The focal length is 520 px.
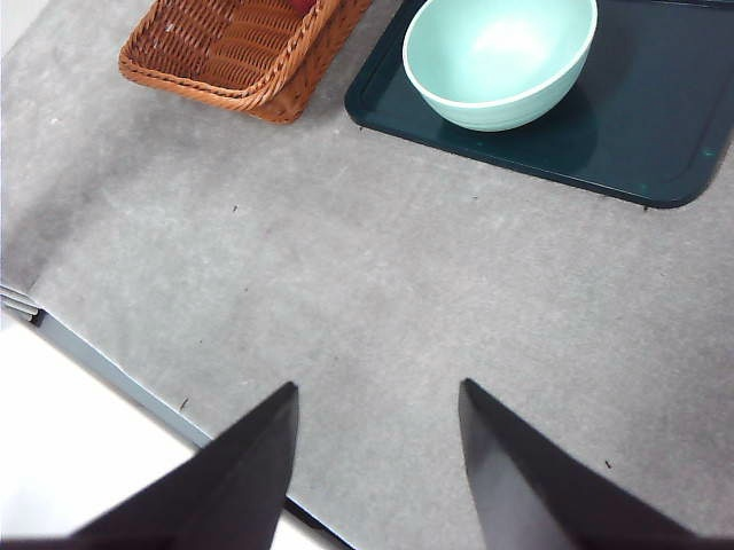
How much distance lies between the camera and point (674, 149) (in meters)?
0.31

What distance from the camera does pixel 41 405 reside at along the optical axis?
412 mm

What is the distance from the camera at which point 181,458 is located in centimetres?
35.1

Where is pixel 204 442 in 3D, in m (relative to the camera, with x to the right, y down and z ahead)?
(-0.116, 0.115, 0.351)

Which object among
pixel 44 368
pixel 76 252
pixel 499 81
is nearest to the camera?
pixel 499 81

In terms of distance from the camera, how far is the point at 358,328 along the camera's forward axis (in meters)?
0.34

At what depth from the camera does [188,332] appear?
1.279ft

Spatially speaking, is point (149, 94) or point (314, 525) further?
point (149, 94)

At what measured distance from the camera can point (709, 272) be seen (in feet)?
0.93

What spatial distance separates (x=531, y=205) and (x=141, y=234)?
1.068 ft

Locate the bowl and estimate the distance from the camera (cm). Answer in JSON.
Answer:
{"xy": [499, 59], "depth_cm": 38.3}

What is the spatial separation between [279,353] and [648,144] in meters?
0.27

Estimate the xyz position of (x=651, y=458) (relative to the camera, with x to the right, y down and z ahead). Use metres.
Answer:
(0.138, 0.093, 0.259)

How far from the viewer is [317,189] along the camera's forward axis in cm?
40.3

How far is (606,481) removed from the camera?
7.8cm

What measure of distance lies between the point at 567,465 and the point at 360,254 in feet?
0.94

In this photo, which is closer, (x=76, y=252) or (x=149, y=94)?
(x=76, y=252)

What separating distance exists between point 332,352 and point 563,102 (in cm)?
23.2
